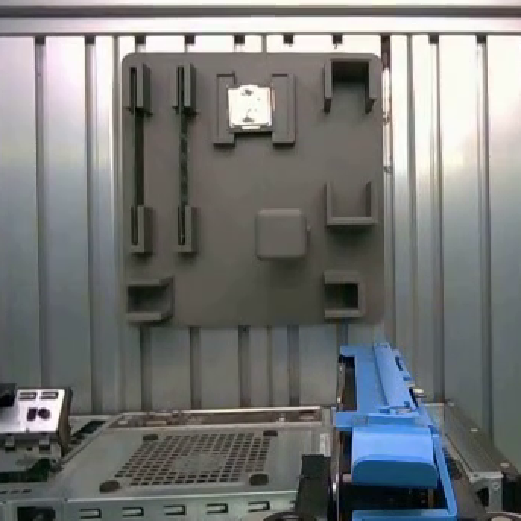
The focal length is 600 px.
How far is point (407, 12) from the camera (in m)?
0.498
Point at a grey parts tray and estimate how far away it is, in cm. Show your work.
Pixel: (254, 173)
Edge pixels: (252, 55), (252, 324)
Size in pixels = 324 − 55 = 269 px
Real size ≈ 21.4 cm
Depth = focal length × real size ÷ size in pixels = 600 × 21.4 ÷ 269 = 47.7 cm
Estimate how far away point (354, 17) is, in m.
0.492
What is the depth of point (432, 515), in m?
0.116
